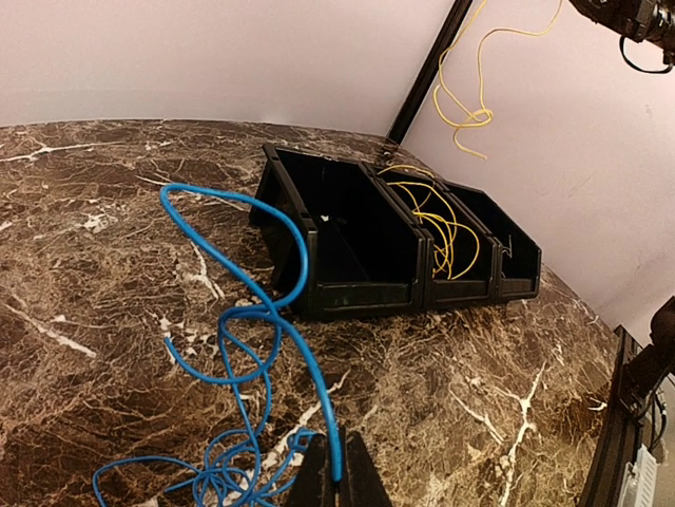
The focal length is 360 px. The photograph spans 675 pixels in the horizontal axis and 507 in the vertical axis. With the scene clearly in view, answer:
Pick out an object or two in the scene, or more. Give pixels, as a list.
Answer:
- blue cable (322, 390)

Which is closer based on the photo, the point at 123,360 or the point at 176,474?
the point at 176,474

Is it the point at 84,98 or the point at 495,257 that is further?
the point at 84,98

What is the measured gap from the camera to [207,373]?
224mm

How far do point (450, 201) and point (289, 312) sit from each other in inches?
9.98

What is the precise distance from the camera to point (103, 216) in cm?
29.3

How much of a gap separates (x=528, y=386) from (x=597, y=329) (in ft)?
1.061

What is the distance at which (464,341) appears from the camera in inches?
13.88

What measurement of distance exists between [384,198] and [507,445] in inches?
10.33

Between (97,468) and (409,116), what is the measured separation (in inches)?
36.92

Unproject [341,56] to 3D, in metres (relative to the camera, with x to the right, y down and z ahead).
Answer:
(0.025, -0.398, 0.654)

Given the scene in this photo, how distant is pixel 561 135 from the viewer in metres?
0.630

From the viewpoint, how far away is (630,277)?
563mm

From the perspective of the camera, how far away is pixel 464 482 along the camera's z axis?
0.221 m

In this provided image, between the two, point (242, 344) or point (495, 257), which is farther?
point (495, 257)

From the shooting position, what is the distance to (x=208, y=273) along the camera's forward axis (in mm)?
294

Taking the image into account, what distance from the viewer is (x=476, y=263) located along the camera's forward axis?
1.297 ft

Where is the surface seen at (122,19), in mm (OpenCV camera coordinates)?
(-285, -325, 371)
